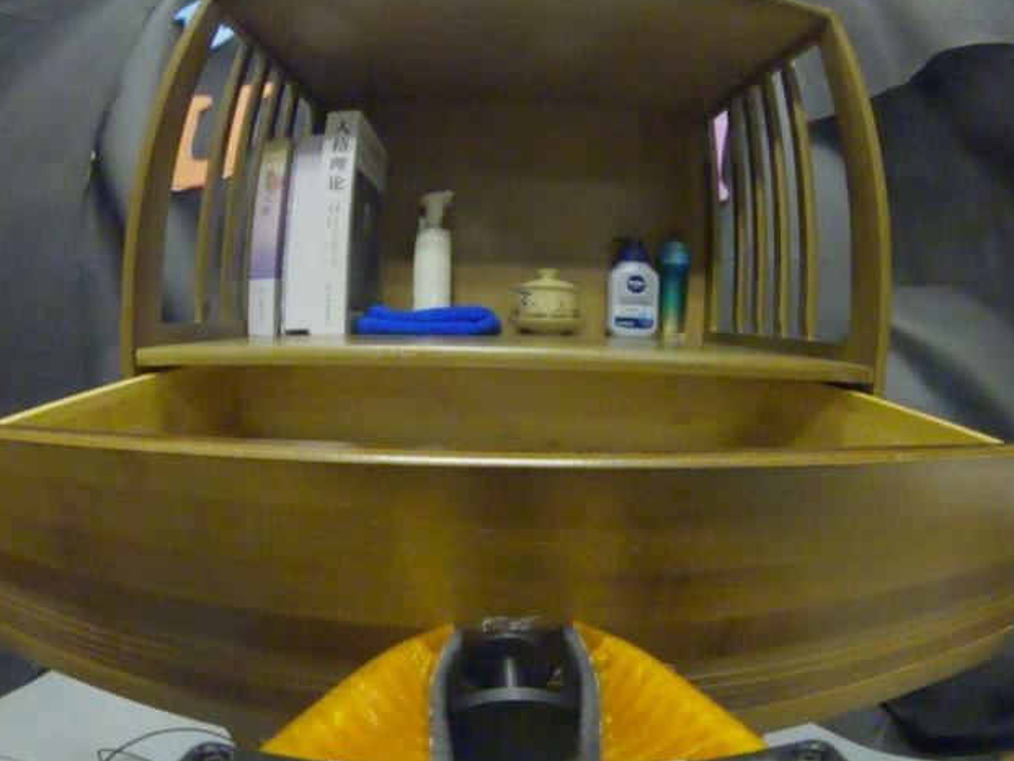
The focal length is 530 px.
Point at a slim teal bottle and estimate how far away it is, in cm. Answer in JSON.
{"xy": [673, 284], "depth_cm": 62.6}
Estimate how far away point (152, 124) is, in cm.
25.3
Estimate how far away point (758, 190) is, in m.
0.472
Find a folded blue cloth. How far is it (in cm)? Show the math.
Pixel: (426, 320)
Opposite edges: (361, 320), (497, 320)
Span in pixels = 497 − 361 = 136 px
Physical span ≈ 13.4 cm
Distance = focal length × physical span ÷ span in pixels = 530 × 13.4 ÷ 136 = 52.2 cm
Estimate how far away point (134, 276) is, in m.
0.278
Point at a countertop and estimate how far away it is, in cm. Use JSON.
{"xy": [508, 353], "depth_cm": 31.2}
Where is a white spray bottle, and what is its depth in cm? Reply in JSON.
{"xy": [433, 252], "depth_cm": 57.8}
